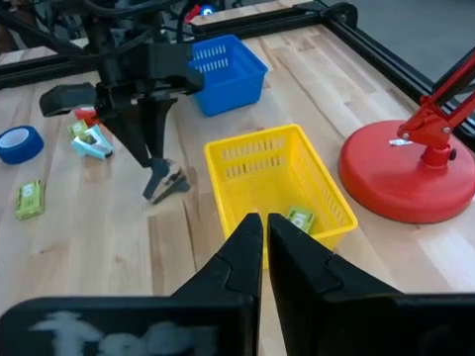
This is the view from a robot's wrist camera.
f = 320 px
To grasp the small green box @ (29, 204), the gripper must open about three centimetres.
